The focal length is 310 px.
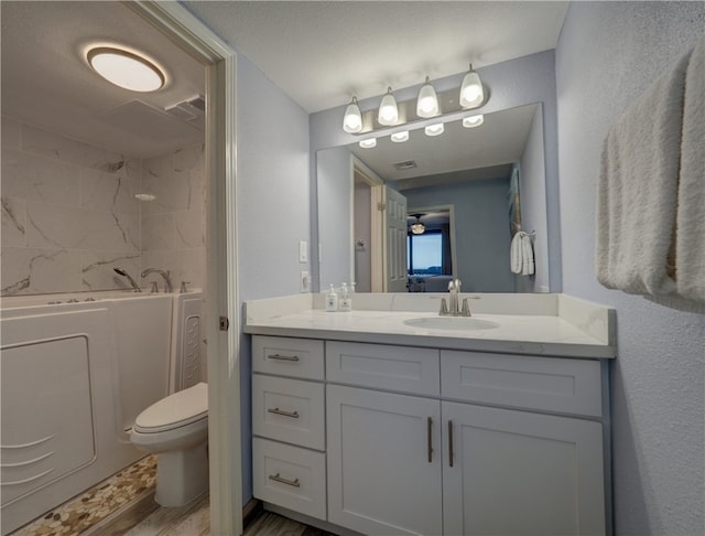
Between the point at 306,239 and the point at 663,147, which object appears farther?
the point at 306,239

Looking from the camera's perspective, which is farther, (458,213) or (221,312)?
(458,213)

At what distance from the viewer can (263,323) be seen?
136cm

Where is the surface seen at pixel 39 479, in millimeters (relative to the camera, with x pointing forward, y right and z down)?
(1411, -1445, 973)

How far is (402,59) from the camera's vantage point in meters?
1.42

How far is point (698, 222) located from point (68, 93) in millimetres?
2546

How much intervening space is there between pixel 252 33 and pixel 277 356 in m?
1.35

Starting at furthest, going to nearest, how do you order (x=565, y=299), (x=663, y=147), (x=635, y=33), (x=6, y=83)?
(x=6, y=83) > (x=565, y=299) > (x=635, y=33) > (x=663, y=147)

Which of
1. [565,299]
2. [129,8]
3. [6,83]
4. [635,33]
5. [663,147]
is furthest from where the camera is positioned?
[6,83]

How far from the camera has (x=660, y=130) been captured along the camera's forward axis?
0.41 metres

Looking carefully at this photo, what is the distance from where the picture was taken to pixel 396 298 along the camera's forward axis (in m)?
1.70

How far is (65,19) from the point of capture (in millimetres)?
1198

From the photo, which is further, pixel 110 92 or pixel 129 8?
pixel 110 92

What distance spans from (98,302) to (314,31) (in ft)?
5.75

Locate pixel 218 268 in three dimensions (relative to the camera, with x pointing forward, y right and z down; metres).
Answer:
(1.26, -0.55, 0.00)

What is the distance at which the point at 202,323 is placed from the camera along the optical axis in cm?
220

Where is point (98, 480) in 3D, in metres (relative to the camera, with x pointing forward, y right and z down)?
(1.61, -1.34, 1.12)

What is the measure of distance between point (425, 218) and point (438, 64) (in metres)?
0.73

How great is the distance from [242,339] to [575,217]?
1.41 metres

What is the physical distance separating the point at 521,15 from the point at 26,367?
258 centimetres

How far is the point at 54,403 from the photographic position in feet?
4.83

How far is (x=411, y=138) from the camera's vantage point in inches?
65.6

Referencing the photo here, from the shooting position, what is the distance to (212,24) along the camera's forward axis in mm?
1223
